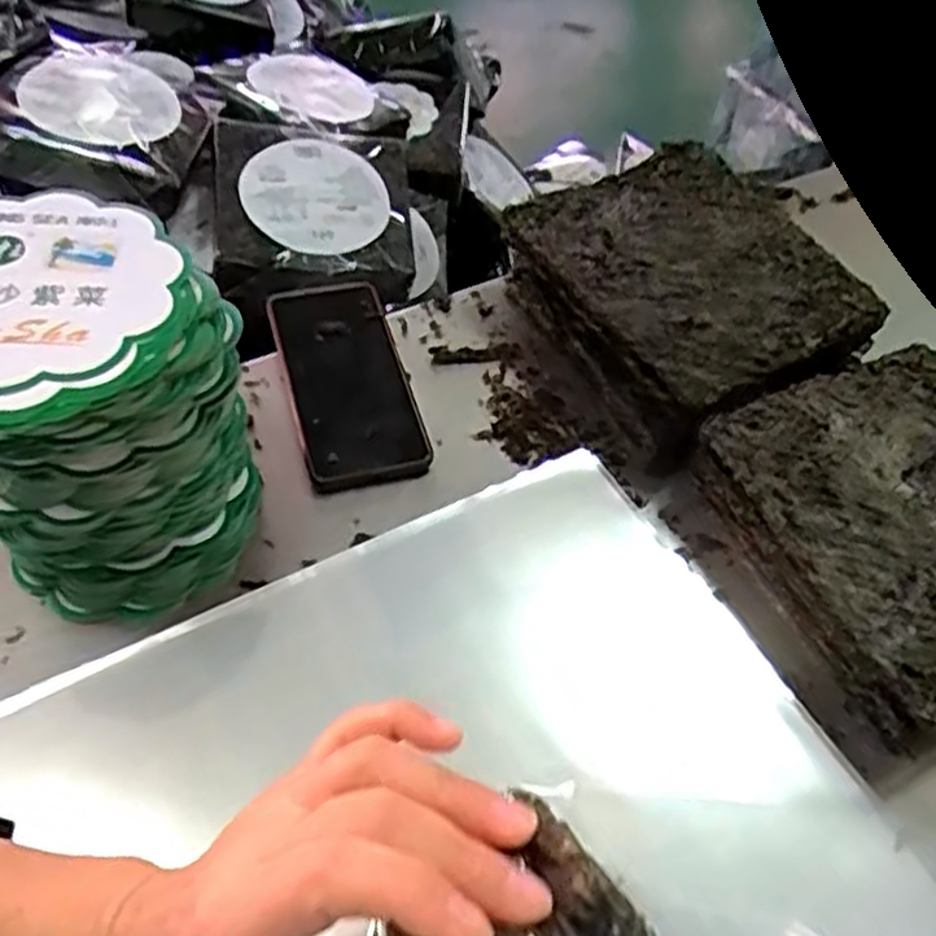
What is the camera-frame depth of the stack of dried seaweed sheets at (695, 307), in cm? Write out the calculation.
Opposite edges: (504, 212), (693, 445)
Real size across the view ≈ 21.0 cm
Size in the image = √((693 - 504)² + (445 - 212)²) = 300 px
Focal length ≈ 900 px
Distance from the camera = focal length × real size / size in the image = 900 × 21.0 / 300 = 63.0 cm
